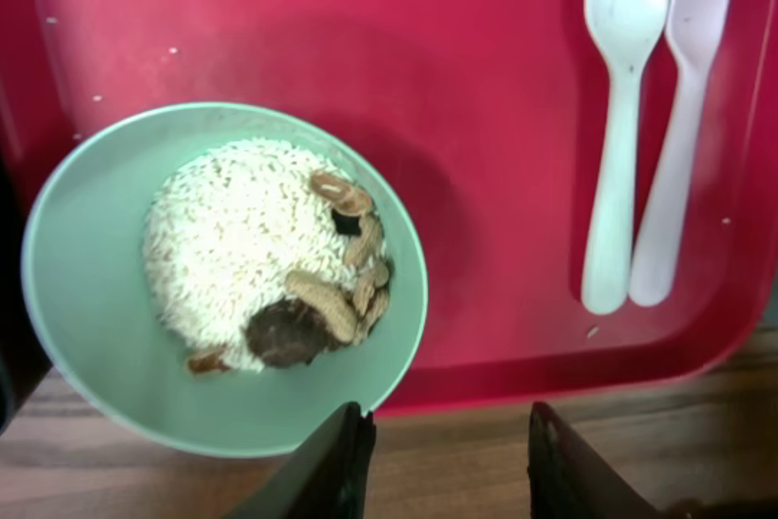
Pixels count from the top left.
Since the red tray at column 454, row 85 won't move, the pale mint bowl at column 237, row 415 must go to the right in the image to meet it.
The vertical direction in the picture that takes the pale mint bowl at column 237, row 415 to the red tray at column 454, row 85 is up.
